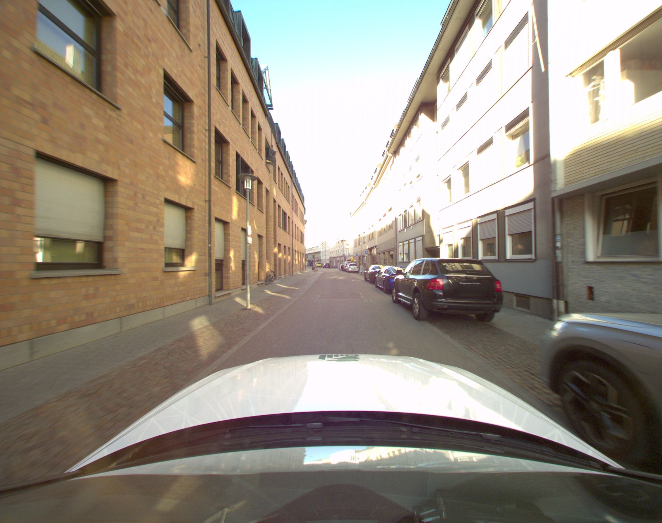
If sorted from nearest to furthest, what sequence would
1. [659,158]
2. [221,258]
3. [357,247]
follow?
[659,158]
[221,258]
[357,247]

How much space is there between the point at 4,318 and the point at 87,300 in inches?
47.8

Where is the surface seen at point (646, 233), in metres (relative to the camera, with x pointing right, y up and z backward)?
(5.83, 0.49, -4.65)

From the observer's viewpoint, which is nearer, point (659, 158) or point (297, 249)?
point (659, 158)

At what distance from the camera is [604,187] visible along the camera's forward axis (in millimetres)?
5157

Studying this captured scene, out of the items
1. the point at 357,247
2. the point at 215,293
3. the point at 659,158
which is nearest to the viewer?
the point at 659,158

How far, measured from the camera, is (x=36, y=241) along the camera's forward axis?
4.15m

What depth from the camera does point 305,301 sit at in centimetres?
1002

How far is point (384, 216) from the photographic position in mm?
29780

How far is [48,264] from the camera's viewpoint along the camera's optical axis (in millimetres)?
4599

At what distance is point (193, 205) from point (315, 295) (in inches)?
248

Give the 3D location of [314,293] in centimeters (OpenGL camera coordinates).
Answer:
(-107, -168, -1261)

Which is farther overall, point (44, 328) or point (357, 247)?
point (357, 247)

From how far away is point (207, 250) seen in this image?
9524mm

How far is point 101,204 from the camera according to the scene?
18.4 feet

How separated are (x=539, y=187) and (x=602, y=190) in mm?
1561

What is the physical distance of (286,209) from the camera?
92.4 ft

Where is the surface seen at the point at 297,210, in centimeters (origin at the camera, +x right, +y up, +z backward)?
(-597, 756, -3855)

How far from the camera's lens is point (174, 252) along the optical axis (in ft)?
28.4

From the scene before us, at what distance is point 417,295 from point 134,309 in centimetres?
713

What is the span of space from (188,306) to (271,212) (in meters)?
13.2

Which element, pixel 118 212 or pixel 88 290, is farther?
pixel 118 212

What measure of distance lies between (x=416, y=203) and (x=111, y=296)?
54.1 ft
